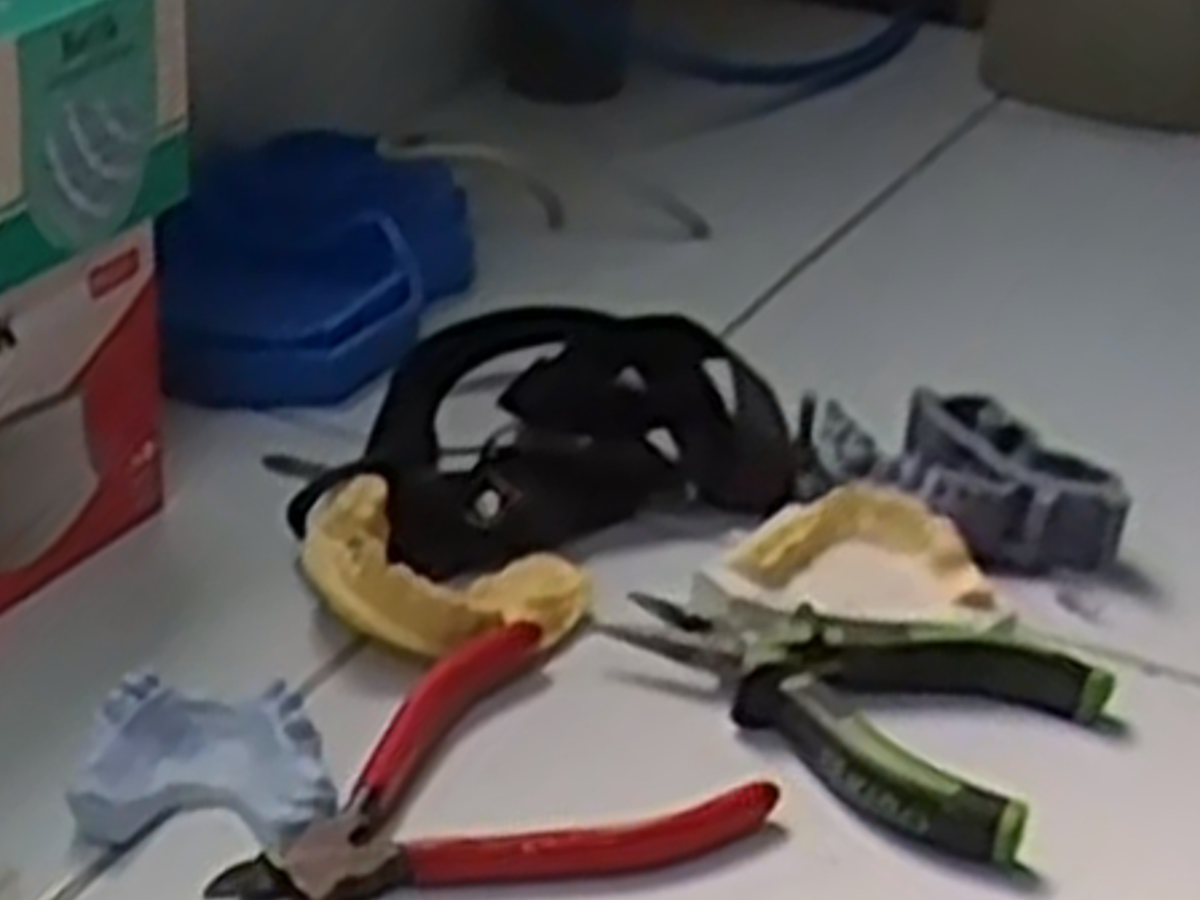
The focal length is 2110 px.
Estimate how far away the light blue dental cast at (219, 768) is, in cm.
47.9
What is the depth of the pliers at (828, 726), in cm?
51.0
